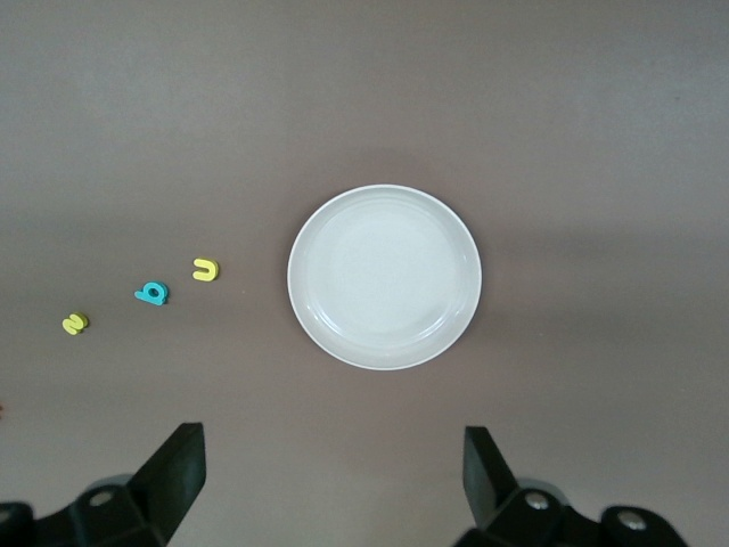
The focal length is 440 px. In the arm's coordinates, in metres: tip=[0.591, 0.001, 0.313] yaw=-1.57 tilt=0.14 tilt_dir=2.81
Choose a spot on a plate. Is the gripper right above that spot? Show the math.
Plate: at (385, 264)
Where the gripper would land: (367, 257)
Offset right in the picture ≈ 0.019 m
Offset up in the picture ≈ -0.008 m
Picture right, in the arm's axes = (cos(yaw), sin(yaw)) = (cos(-1.57), sin(-1.57)) = (0.001, -1.000)
Picture up, in the arm's axes = (-sin(yaw), cos(yaw)) = (1.000, 0.001)
Move = offset right · picture right + offset up · picture up = 0.019 · (0.001, -1.000) + (-0.008) · (1.000, 0.001) = (-0.008, -0.019) m
Goal = tip + move = (0.591, 0.001) + (-0.008, -0.019) = (0.583, -0.018) m
Distance to move = √((-0.008)² + (-0.019)²) = 0.021 m
Lined up (within 0.02 m)? 0.021 ≥ 0.02, so no
